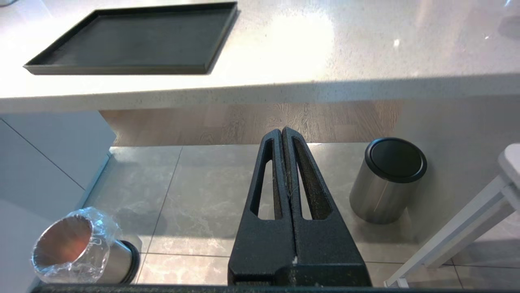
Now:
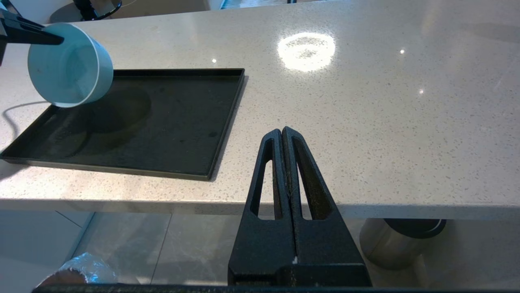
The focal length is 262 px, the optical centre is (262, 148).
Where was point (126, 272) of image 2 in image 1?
[127, 231]
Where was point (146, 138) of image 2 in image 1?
[151, 51]
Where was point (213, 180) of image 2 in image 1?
[209, 73]
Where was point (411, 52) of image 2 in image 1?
out of view
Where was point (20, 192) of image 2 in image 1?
[41, 91]
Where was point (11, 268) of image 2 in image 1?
[20, 217]
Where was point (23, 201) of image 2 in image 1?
[44, 98]
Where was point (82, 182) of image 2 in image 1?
[94, 82]
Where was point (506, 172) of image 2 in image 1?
[455, 56]
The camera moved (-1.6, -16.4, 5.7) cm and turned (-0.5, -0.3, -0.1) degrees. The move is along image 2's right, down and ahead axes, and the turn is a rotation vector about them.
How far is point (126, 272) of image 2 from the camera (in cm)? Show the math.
Match in image 1: (127, 231)
Lens distortion: small
Corrected for the turn = (127, 231) rotated by (0.5, 0.3, 0.1) degrees = (129, 228)
Disparity in y = 228 - 272 = -44 px
Pixels from centre = 228 - 148 = 80 px
Depth = (focal length · move down - pixels from centre · move ahead) / disparity = (262 · (-16.4) - 80 · 5.7) / (-44) = (-4296.8 - 456) / (-44) = -4752.8 / (-44) = 108.0 cm
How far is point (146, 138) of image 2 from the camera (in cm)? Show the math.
Match in image 1: (151, 51)
Lens distortion: small
Corrected for the turn = (151, 51) rotated by (0.5, 0.3, 0.1) degrees = (152, 48)
Disparity in y = 48 - 138 = -90 px
Pixels from centre = 48 - 148 = -100 px
Depth = (focal length · move down - pixels from centre · move ahead) / disparity = (262 · (-16.4) - (-100) · 5.7) / (-90) = (-4296.8 - (-570)) / (-90) = -3726.8 / (-90) = 41.4 cm
